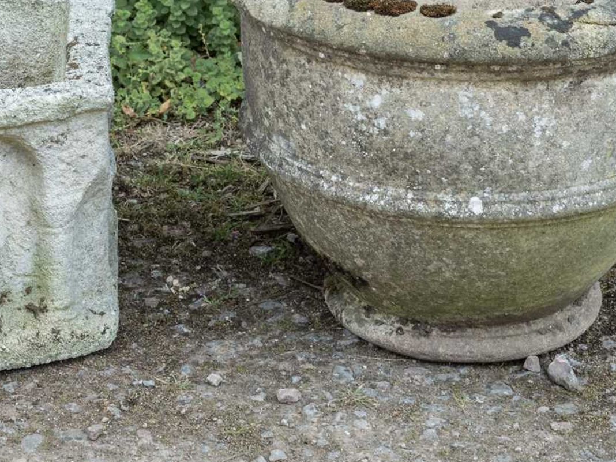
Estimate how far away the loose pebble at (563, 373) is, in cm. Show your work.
Opposite edges: (556, 355), (574, 391)
Actual span ≈ 9.2 cm
Apparent span = √((574 − 556)² + (391 − 355)²) = 40 px
Focal length ≈ 1510 px
Distance = focal length × actual span ÷ apparent span = 1510 × 9.2 ÷ 40 = 347.3 cm
